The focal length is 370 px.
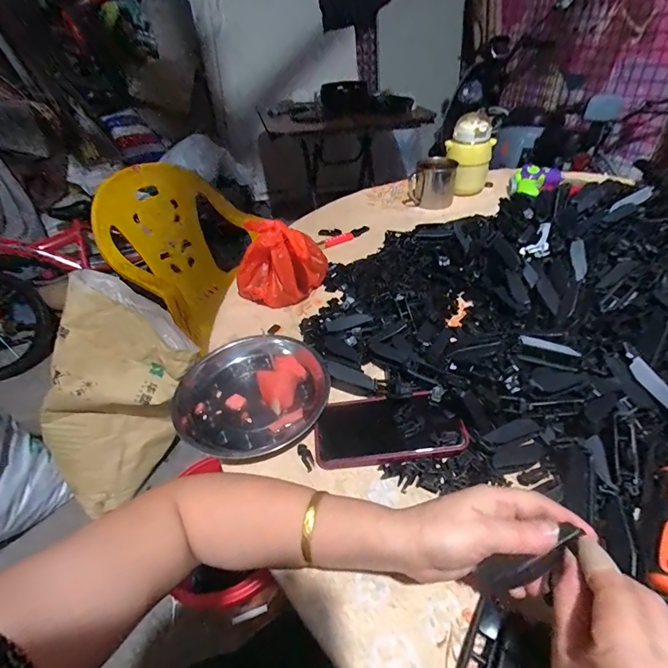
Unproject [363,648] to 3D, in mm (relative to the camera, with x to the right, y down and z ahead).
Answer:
(23, 242, 285)

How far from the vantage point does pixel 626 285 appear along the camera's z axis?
0.470 metres

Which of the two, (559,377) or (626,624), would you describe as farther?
(559,377)

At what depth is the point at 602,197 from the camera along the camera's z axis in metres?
0.568

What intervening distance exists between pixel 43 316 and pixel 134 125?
945 mm

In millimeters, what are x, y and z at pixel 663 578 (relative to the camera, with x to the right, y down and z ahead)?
(254, 188, 285)

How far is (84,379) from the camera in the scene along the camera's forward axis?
0.975 metres

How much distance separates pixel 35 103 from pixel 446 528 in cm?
145.5

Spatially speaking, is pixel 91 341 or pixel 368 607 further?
pixel 91 341

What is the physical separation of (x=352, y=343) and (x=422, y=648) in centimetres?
32.2

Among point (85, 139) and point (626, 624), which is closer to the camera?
point (626, 624)

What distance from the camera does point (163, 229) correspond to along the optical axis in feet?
4.185

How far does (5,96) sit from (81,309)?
66.1cm

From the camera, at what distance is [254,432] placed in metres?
0.429

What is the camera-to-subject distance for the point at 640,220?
52.5cm

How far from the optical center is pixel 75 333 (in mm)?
941

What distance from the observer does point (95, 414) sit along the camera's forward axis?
1.038 metres

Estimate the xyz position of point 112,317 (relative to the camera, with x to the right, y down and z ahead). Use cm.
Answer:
(-57.6, -4.3, 95.9)

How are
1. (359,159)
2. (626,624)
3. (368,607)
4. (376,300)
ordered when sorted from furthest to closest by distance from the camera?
1. (359,159)
2. (376,300)
3. (368,607)
4. (626,624)

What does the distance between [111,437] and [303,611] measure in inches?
39.17

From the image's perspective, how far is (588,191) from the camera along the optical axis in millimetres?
593

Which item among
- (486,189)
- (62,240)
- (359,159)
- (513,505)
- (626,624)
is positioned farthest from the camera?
(359,159)

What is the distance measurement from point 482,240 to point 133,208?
43.73 inches
